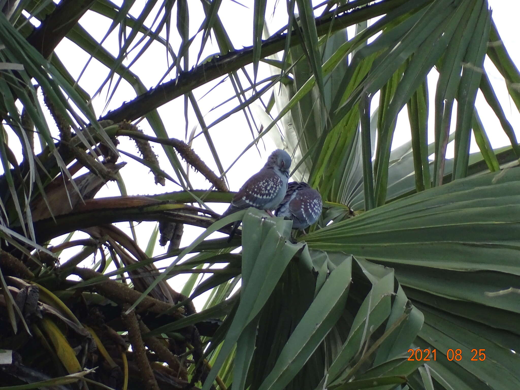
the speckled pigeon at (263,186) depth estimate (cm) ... 215.7
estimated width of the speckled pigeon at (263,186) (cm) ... 11.2
